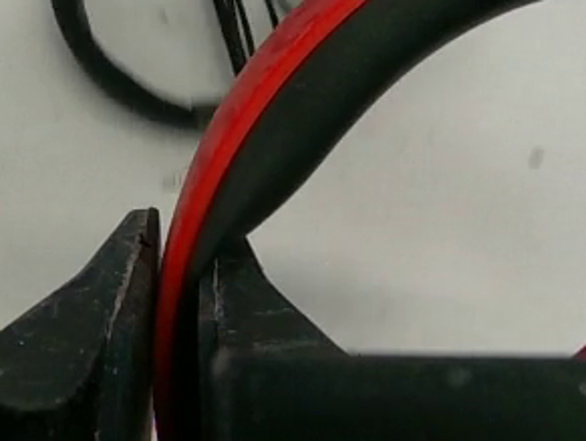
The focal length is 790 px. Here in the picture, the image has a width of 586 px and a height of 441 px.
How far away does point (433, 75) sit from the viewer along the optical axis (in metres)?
0.387

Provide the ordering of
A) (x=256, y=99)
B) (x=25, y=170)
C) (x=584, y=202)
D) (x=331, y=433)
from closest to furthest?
(x=331, y=433) → (x=256, y=99) → (x=25, y=170) → (x=584, y=202)

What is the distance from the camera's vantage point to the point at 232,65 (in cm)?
35.6

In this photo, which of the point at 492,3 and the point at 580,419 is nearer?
the point at 580,419

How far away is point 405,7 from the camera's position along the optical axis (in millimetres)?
105

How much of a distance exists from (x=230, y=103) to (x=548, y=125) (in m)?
0.304

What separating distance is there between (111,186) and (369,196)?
11.8cm

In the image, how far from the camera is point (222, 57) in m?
0.372

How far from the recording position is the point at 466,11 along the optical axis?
0.108m

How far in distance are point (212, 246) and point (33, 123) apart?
0.896 ft

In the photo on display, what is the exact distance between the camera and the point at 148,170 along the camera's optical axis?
36.0 centimetres

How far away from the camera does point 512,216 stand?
376 millimetres

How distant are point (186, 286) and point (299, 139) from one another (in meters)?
0.026

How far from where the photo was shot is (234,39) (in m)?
0.359

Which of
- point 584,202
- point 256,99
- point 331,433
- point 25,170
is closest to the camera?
point 331,433

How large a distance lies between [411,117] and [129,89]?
13.4 centimetres

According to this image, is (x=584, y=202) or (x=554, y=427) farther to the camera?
(x=584, y=202)

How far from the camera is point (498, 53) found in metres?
0.393

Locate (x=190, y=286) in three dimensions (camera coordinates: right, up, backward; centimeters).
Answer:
(-1.5, -0.9, -11.3)

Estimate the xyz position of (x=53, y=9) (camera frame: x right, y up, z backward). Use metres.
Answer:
(-0.110, 0.097, -0.347)

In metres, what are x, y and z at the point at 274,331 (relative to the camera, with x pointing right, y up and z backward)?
(-0.002, -0.012, -0.090)

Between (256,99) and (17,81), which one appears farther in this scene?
(17,81)

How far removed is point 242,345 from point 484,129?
31.9cm
